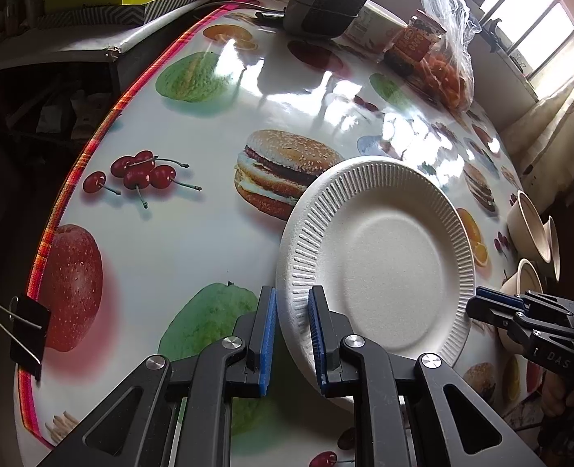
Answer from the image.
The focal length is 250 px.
The surface at x=304, y=232 closer than 300 mm to the lens? Answer: Yep.
The round table at x=209, y=127 closer than 74 mm to the lens? Answer: Nope.
The jar at x=413, y=41 closer than 200 mm to the lens? Answer: Nope.
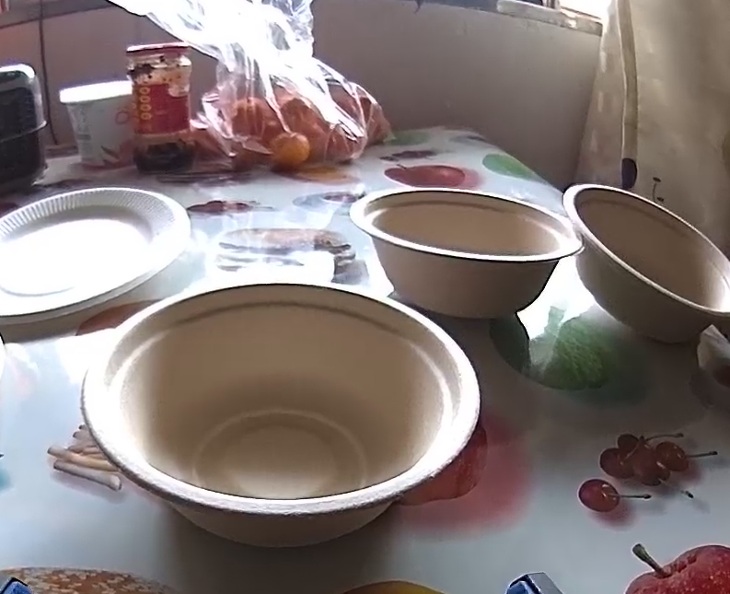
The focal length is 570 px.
The surface at x=257, y=168 closer than 1000 mm to the lens? Answer: Yep.
The surface at x=714, y=410 closer than 400 mm to the lens? Answer: Yep.
The surface at x=570, y=404 closer than 200 mm to the lens? Answer: Nope.
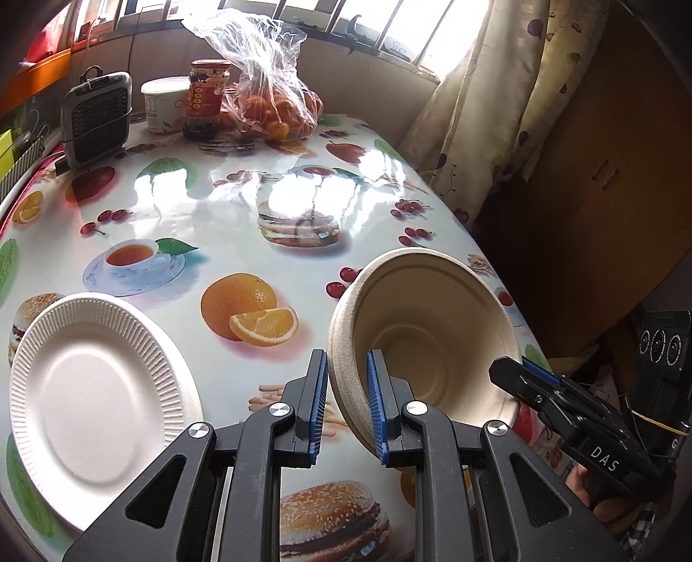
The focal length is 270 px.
The tilted beige bowl at x=427, y=328 closer than 320 mm to the lens? Answer: Yep.
The table at x=216, y=207 closer than 400 mm to the lens? Answer: Yep.
The surface at x=442, y=337 closer than 400 mm to the lens? Answer: Yep.
